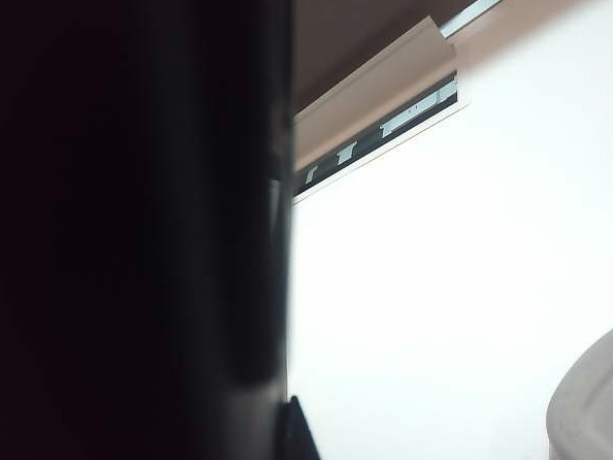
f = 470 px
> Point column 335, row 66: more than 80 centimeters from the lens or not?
No
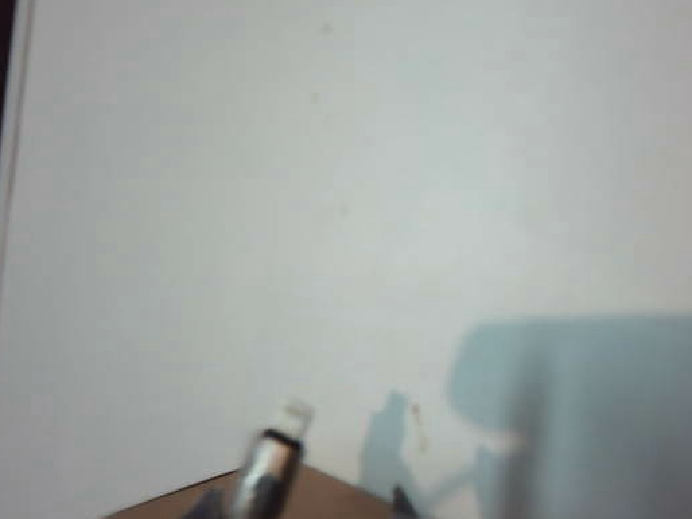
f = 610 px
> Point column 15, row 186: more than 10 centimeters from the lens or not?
Yes
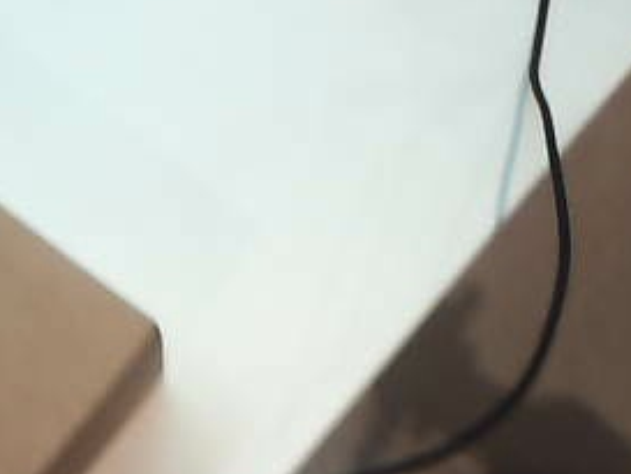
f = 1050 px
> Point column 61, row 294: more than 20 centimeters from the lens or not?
Yes
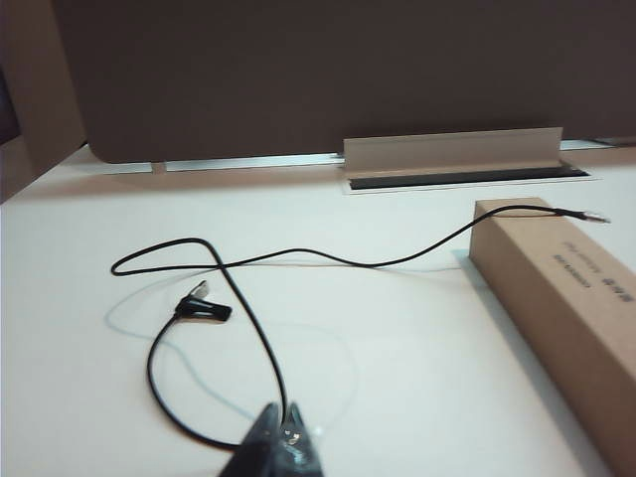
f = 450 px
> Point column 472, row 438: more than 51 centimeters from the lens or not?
No
